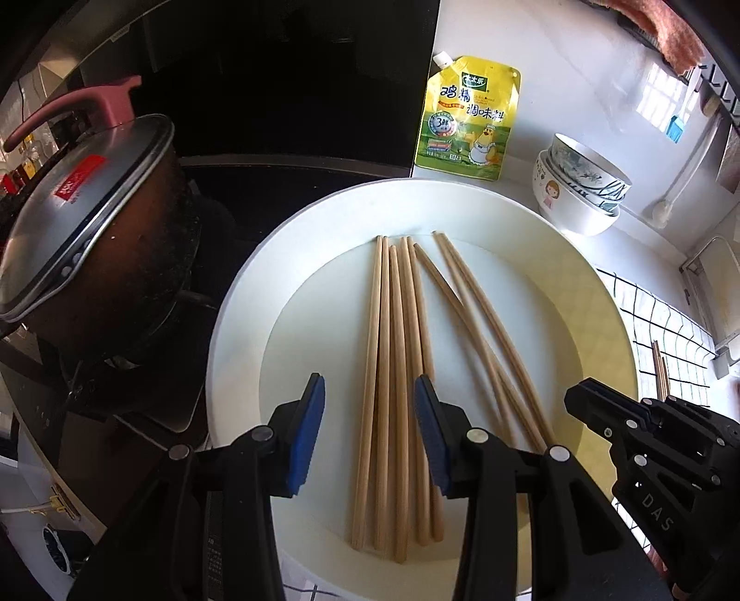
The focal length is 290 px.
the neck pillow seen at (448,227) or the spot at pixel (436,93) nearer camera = no neck pillow in this image
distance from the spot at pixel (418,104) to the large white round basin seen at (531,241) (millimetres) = 193
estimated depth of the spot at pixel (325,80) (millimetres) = 239
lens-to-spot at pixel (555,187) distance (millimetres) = 259
